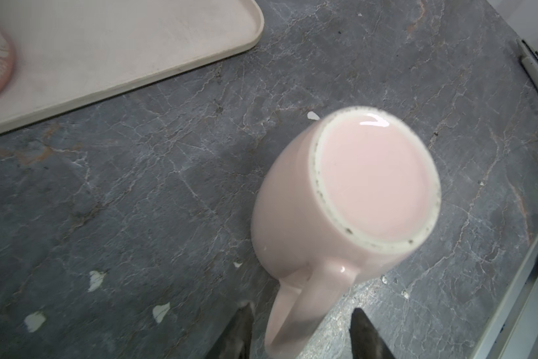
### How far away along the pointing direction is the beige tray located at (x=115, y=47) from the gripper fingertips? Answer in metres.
0.141 m

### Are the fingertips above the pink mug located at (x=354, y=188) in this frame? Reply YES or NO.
NO

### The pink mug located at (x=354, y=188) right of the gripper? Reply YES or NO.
YES

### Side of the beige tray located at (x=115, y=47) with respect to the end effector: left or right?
left

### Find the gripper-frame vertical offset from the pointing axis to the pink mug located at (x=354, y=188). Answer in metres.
0.055 m up

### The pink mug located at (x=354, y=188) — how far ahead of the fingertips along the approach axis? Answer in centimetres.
0.7 cm

